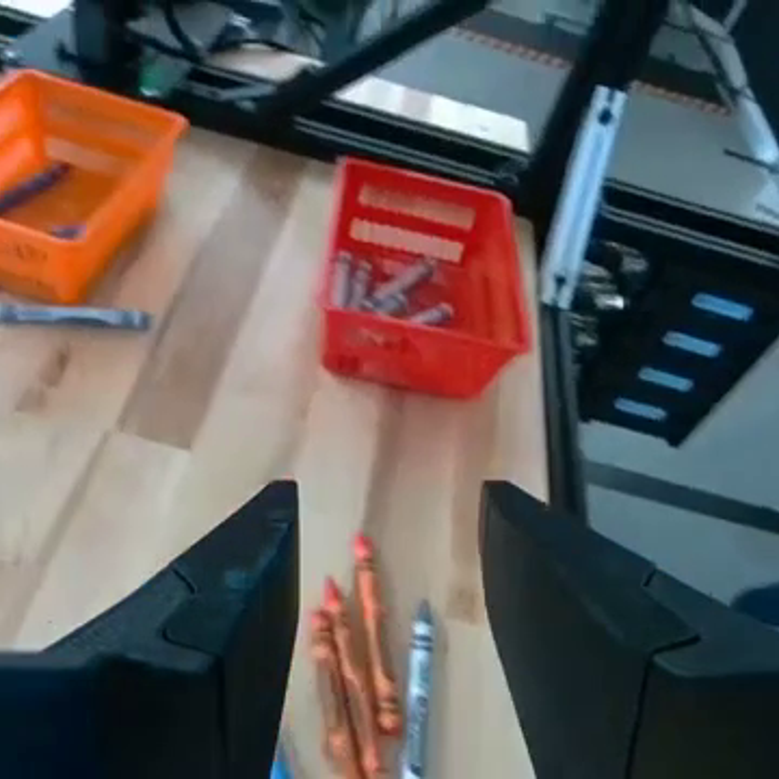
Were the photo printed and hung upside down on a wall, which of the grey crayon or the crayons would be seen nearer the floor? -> The grey crayon.
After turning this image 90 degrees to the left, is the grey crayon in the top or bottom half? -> Bottom.
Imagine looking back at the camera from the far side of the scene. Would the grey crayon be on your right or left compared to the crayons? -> Right.
